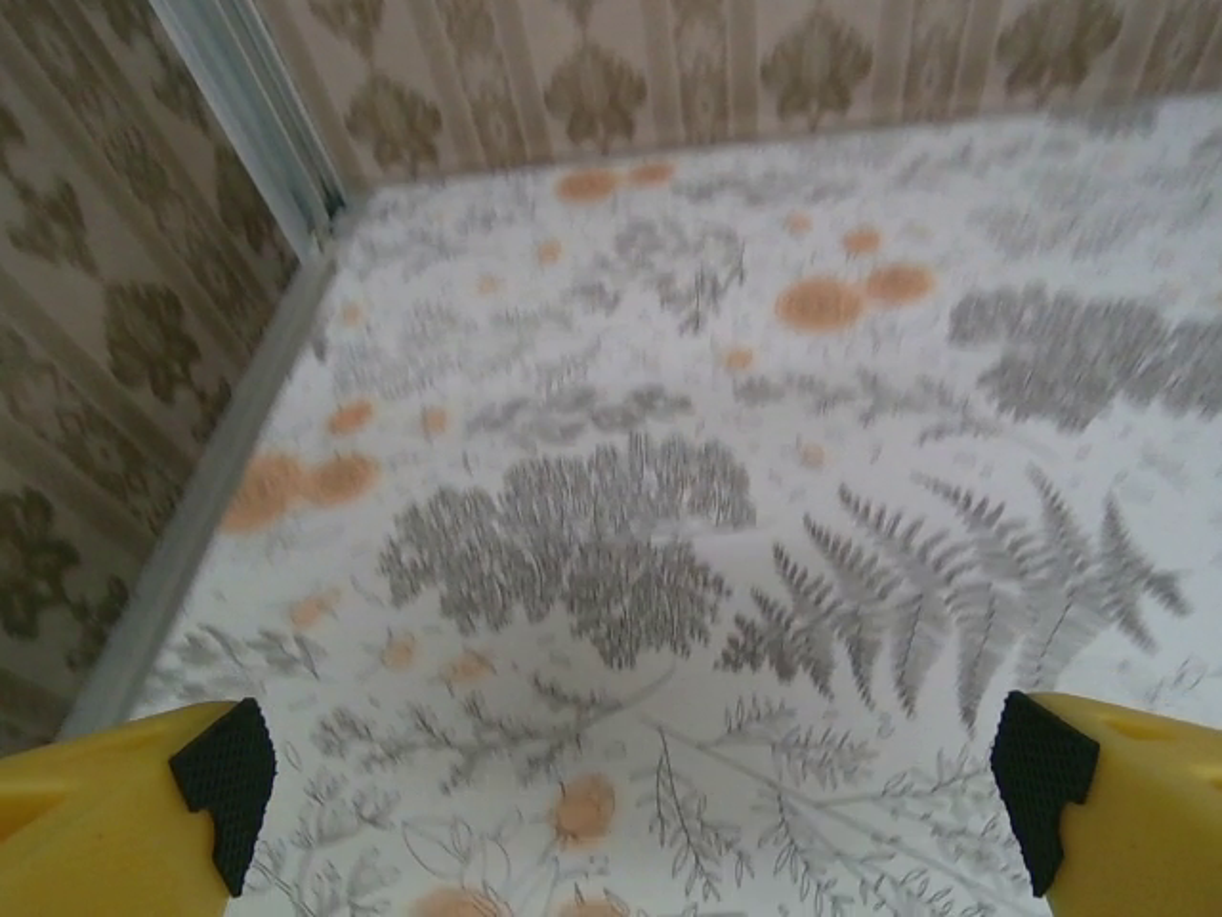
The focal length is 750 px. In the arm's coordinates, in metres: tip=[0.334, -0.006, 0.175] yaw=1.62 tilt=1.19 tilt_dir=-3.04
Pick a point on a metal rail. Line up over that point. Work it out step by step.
Metal rail: at (210, 478)
Where the gripper would land: below the image
Gap right in the image ~ -0.248 m
Gap up in the image ~ 0.222 m
Image right, in the arm's axes = (cos(yaw), sin(yaw)) = (cos(1.62), sin(1.62)) = (-0.049, 0.999)
Image up, in the arm's axes = (-sin(yaw), cos(yaw)) = (-0.999, -0.049)
Move = gap right * image right + gap up * image up = -0.248 * (-0.049, 0.999) + 0.222 * (-0.999, -0.049) = (-0.210, -0.259) m
Target = tip + move = (0.334, -0.006) + (-0.210, -0.259) = (0.124, -0.265) m
Distance to move = sqrt((-0.210)**2 + (-0.259)**2) = 0.333 m
Already lined up (within 0.02 m)? 0.333 >= 0.02, so no
